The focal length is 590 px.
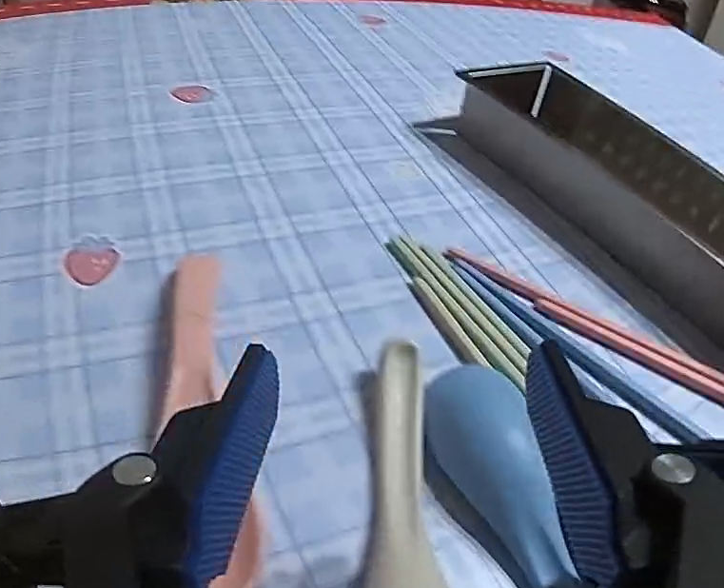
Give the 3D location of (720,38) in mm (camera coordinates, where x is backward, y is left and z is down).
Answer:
(-1655, -1278, -877)

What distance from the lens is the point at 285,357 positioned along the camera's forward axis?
21.5 cm

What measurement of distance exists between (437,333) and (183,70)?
0.26 m

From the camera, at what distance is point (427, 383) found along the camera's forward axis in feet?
0.69

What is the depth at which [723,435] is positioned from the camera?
0.692 feet

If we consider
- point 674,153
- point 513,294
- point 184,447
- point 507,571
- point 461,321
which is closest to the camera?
point 184,447

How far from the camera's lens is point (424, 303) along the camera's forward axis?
0.24 meters

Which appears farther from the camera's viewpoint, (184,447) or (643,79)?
(643,79)

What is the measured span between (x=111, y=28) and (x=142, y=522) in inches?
17.33

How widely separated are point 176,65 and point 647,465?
385mm

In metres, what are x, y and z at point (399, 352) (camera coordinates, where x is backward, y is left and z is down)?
(-0.214, -0.013, 0.021)

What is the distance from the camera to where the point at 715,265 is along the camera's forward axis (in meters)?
0.24

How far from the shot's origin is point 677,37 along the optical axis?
697 mm

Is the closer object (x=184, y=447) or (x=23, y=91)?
(x=184, y=447)

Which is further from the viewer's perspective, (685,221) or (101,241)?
(685,221)

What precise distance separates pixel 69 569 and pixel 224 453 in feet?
0.11

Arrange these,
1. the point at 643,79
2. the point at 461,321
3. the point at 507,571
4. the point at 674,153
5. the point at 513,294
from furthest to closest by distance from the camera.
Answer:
the point at 643,79, the point at 674,153, the point at 513,294, the point at 461,321, the point at 507,571

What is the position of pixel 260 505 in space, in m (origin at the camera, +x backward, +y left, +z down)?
(-0.172, 0.032, 0.066)

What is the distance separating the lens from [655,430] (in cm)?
21.2

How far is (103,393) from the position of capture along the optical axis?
0.620 ft

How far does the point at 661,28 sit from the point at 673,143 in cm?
54.4

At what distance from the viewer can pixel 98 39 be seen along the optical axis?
0.38 metres

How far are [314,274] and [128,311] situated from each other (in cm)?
7.9
